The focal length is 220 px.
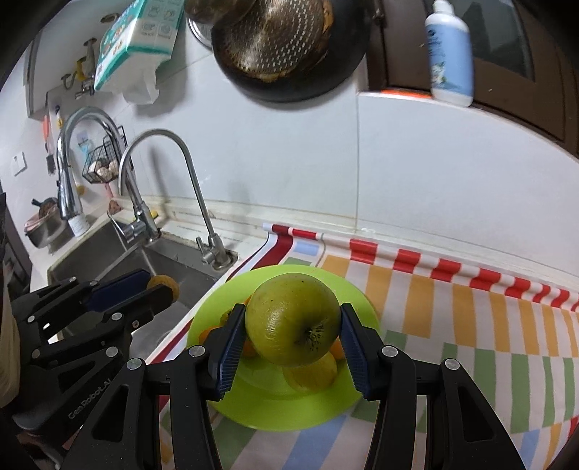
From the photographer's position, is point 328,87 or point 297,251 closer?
point 328,87

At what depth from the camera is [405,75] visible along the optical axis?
0.219 meters

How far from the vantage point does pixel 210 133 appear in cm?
35.6

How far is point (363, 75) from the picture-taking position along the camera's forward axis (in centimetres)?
22.5

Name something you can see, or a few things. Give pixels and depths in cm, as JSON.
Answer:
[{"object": "green apple", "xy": [293, 318], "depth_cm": 9.4}]

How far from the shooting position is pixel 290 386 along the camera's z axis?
0.638 feet

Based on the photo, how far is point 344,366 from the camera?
202 millimetres

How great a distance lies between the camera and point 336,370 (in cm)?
18.1

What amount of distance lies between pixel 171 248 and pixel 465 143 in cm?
58.2

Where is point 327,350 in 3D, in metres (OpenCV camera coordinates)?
(0.017, 0.051, 0.102)

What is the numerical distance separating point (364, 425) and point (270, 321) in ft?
0.553

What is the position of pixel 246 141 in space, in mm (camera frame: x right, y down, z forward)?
(-78, -180, 336)

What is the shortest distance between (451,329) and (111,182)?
47.65 inches

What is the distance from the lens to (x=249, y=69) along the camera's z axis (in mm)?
216

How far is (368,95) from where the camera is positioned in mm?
216

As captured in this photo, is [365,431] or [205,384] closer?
[205,384]

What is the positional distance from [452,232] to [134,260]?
0.667 meters

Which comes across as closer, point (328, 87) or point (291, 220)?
point (328, 87)
